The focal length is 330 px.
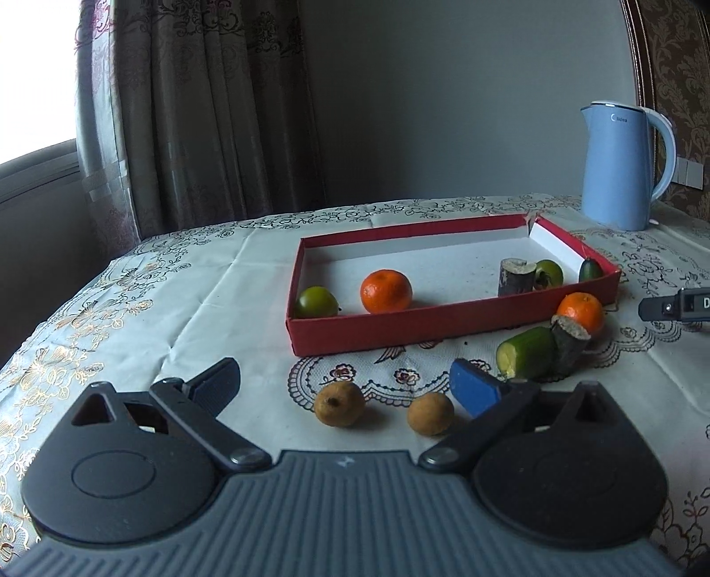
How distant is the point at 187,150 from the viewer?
2.342ft

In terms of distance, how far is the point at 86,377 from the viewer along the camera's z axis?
0.753 ft

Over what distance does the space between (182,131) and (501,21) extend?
1080 mm

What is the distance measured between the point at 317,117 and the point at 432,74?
496mm

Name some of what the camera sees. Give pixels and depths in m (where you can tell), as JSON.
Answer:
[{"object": "cut cucumber", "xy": [526, 353], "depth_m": 0.182}, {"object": "small cucumber", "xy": [590, 270], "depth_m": 0.252}, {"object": "blue electric kettle", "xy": [621, 164]}, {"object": "red tray", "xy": [444, 318], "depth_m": 0.236}, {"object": "green fruit", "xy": [316, 302], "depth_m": 0.265}, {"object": "orange", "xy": [580, 312], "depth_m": 0.206}]

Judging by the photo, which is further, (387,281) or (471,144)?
(471,144)

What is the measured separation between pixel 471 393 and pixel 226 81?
38.81 inches

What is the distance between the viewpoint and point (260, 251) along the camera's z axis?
18.14 inches

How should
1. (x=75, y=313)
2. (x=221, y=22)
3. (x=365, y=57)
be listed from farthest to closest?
(x=365, y=57) > (x=221, y=22) > (x=75, y=313)

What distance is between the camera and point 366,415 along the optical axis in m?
0.193

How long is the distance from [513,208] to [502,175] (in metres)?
0.566

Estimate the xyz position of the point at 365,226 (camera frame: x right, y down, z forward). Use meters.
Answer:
(0.031, -0.087, 0.518)

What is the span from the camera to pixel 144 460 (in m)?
0.052

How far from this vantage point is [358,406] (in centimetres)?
18.1

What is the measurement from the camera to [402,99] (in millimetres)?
1066

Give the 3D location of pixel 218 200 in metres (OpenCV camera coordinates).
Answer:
(-0.350, -0.221, 0.843)

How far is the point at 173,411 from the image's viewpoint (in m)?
0.075

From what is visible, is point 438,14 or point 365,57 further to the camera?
point 365,57
